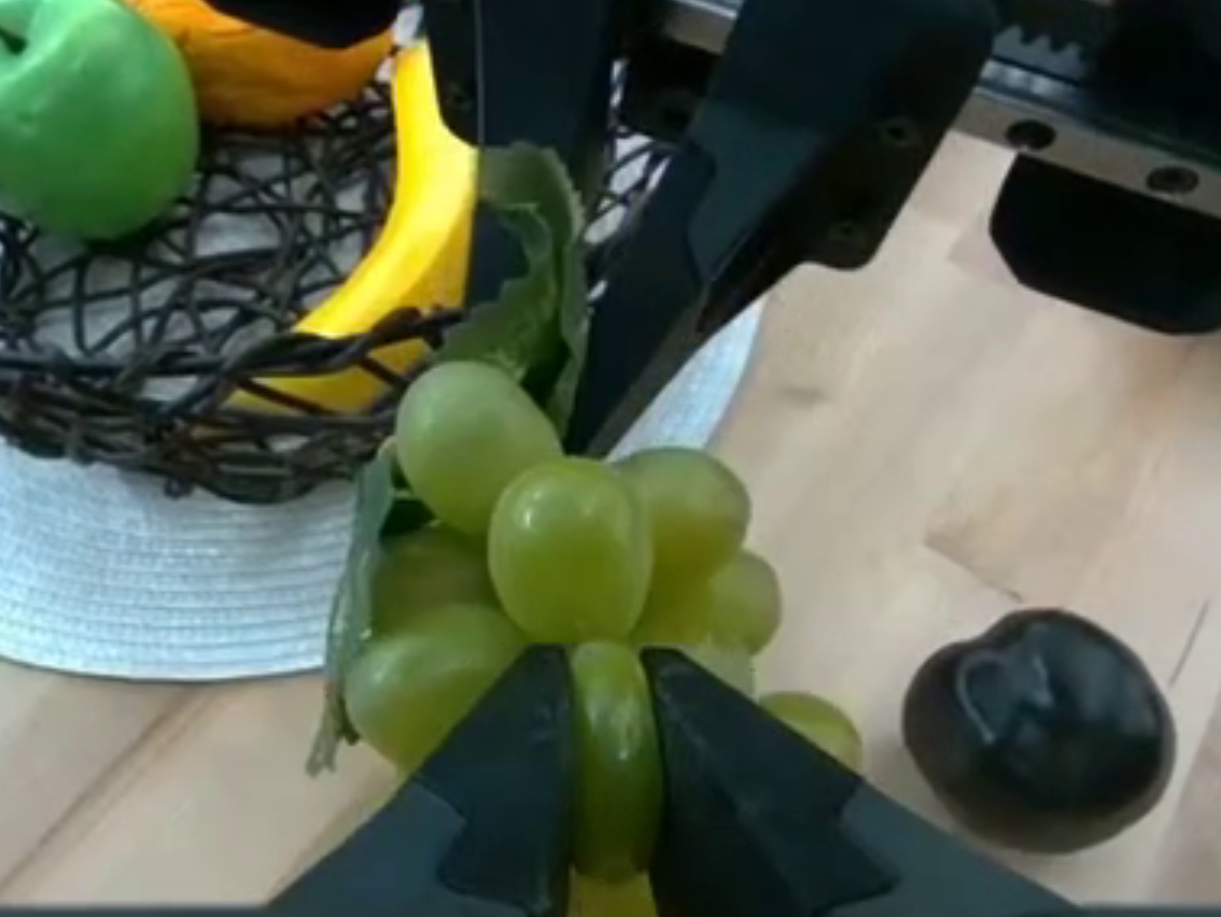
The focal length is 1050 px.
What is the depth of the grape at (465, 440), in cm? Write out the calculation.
Real span ~ 1.7 cm
Endpoints: (415, 491), (518, 388)
Apparent span = sqrt((518 - 415)**2 + (491 - 388)**2) = 146 px
Depth = focal length * real span / apparent span = 1050 * 1.7 / 146 = 12.2 cm
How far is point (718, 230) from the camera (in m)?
0.132
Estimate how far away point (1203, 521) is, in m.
0.320
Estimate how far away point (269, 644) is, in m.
0.292
